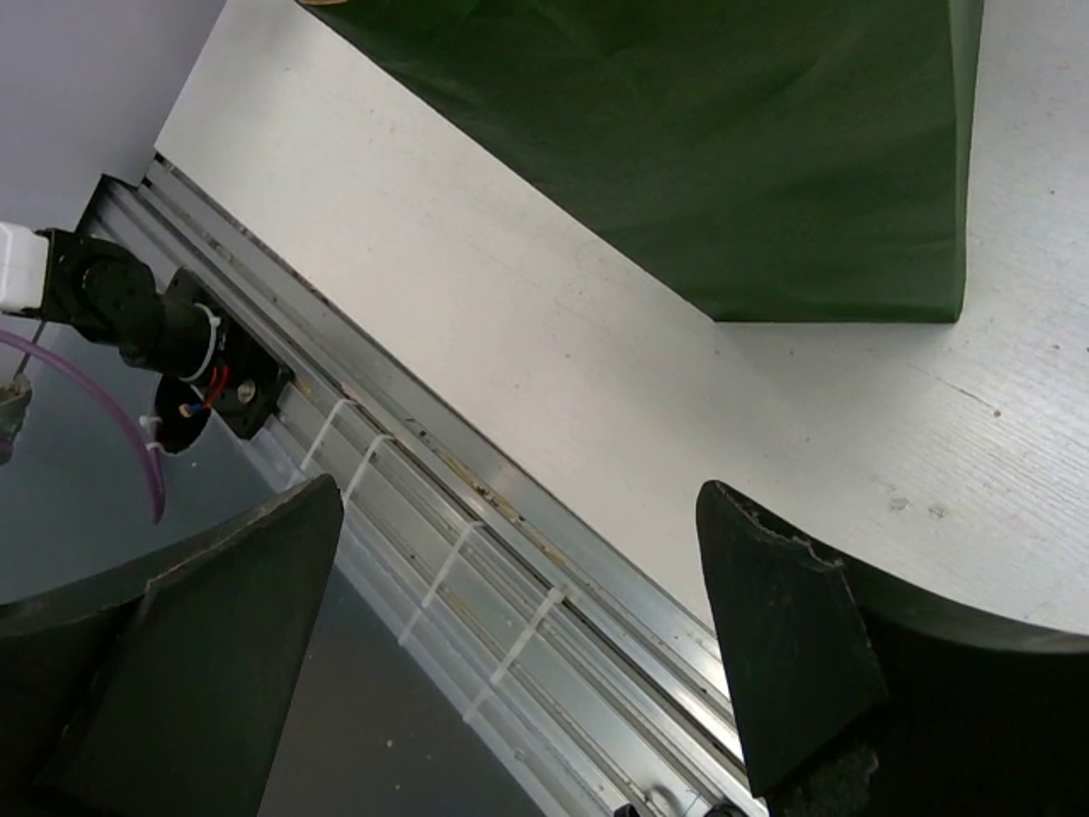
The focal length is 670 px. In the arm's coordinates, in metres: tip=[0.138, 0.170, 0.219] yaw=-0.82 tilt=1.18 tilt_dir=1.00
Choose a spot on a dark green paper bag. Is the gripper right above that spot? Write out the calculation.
Dark green paper bag: at (766, 152)
Where the gripper would land: (747, 535)
Offset right in the picture: about 0.054 m
Offset up in the picture: about 0.083 m
Picture right, in the arm's axes = (cos(yaw), sin(yaw)) = (cos(-0.82), sin(-0.82)) = (0.682, -0.731)
Picture up, in the arm's axes = (-sin(yaw), cos(yaw)) = (0.731, 0.682)
Move = offset right * picture right + offset up * picture up = 0.054 * (0.682, -0.731) + 0.083 * (0.731, 0.682) = (0.098, 0.017) m
Goal = tip + move = (0.138, 0.170) + (0.098, 0.017) = (0.236, 0.187) m
Length of the move = sqrt(0.098^2 + 0.017^2) = 0.099 m
Lined up (within 0.02 m)? 0.099 >= 0.02, so no
